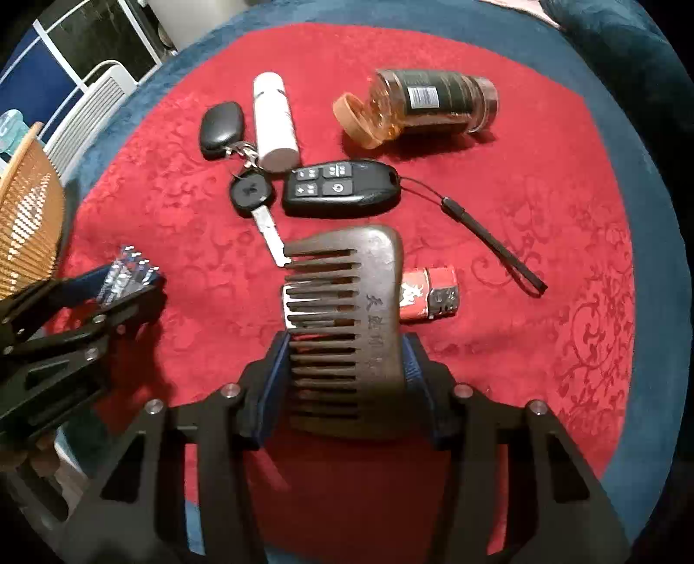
Compared with the dark wooden comb at 347,313, is the white tube at 273,123 closer to the camera? no
Compared with the car key at 251,195, is the surface at 182,350 closer to the camera? yes
Is the camera more than 5.1 centimetres away from the batteries at 129,270? yes
Need depth of the strap at 494,242 from the camera. I need it in cm. 12.0
Measure how far the batteries at 129,270 and the dark wooden comb at 347,313 are from each other. I need it in cm. 13.4
what is distance of the red lighter at 429,293 to the camera
I need it in cm. 11.2
Are the camera and the surface at 442,260 separated by more than 9.4 centimetres? yes
Which is nearest the camera out of the surface at 423,128 and the surface at 528,361? surface at 528,361
